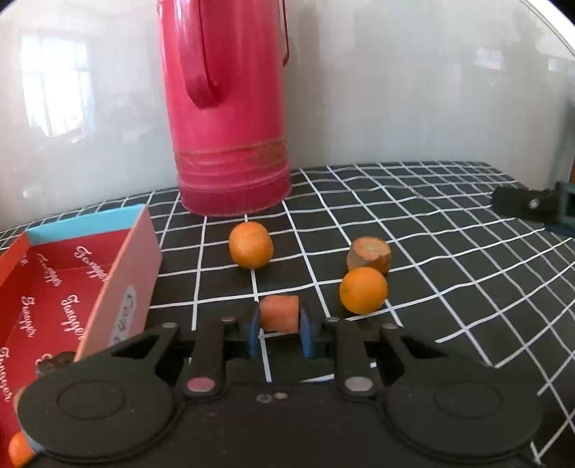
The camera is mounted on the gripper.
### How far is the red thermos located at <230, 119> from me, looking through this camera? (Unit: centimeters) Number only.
24.5

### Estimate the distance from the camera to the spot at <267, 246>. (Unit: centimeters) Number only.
20.6

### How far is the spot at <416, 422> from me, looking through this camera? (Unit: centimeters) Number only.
4.2

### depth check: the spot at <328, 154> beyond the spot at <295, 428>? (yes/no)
Yes.

